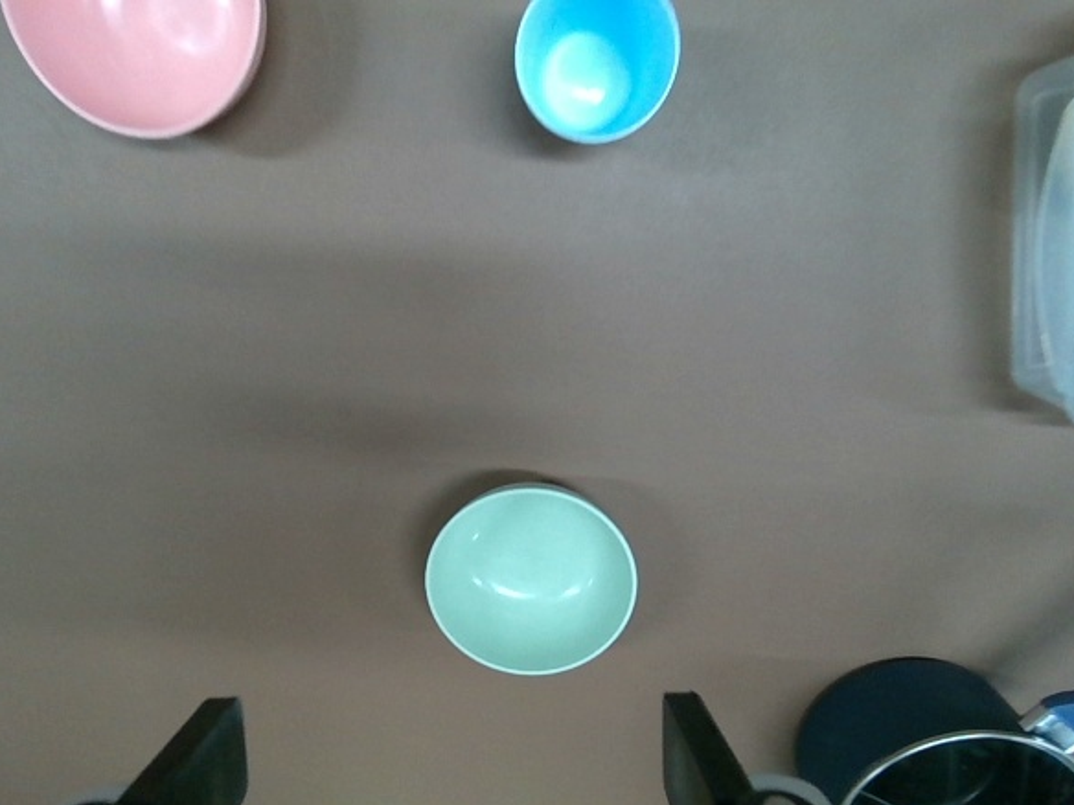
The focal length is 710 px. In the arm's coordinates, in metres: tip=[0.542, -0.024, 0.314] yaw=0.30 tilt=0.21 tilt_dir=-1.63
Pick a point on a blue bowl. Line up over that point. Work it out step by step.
Blue bowl: pixel (594, 59)
Going straight down, the gripper lands at: (517, 384)
Gap right in the picture: about 0.045 m
Gap up in the picture: about 0.189 m
Picture right, in the arm's axes = (cos(yaw), sin(yaw)) = (cos(0.30), sin(0.30)) = (0.955, 0.296)
Picture up, in the arm's axes = (-sin(yaw), cos(yaw)) = (-0.296, 0.955)
Move = gap right * picture right + gap up * picture up = 0.045 * (0.955, 0.296) + 0.189 * (-0.296, 0.955) = (-0.013, 0.194) m
Target = tip + move = (0.542, -0.024) + (-0.013, 0.194) = (0.529, 0.170) m
Distance to move = sqrt((-0.013)^2 + 0.194^2) = 0.194 m
Lined up before the move (within 0.02 m)? 0.194 >= 0.02, so no
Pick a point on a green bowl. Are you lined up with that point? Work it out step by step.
Green bowl: pixel (528, 574)
Going straight down, the gripper lands at: (517, 384)
Gap right in the picture: about 0.007 m
Gap up in the picture: about -0.136 m
Picture right, in the arm's axes = (cos(yaw), sin(yaw)) = (cos(0.30), sin(0.30)) = (0.955, 0.296)
Picture up, in the arm's axes = (-sin(yaw), cos(yaw)) = (-0.296, 0.955)
Move = gap right * picture right + gap up * picture up = 0.007 * (0.955, 0.296) + (-0.136) * (-0.296, 0.955) = (0.047, -0.128) m
Target = tip + move = (0.542, -0.024) + (0.047, -0.128) = (0.589, -0.152) m
Distance to move = sqrt(0.047^2 + (-0.128)^2) = 0.136 m
Lined up (within 0.02 m)? 0.136 >= 0.02, so no
